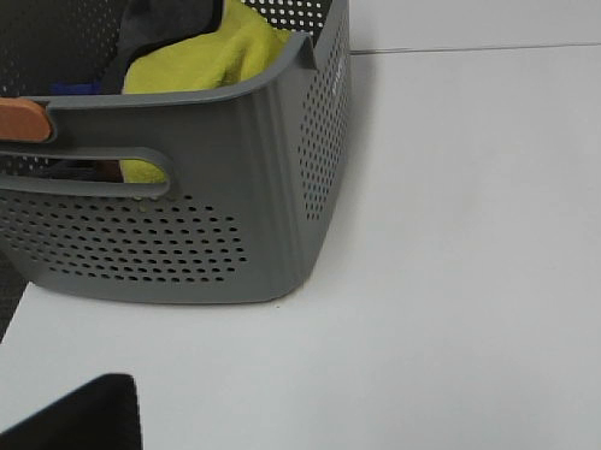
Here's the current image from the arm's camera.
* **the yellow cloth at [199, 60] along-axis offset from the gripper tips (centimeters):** 37.1
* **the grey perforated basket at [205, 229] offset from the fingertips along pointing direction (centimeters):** 25.8
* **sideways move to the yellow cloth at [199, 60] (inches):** 5.2 left
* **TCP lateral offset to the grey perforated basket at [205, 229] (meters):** 0.108 left
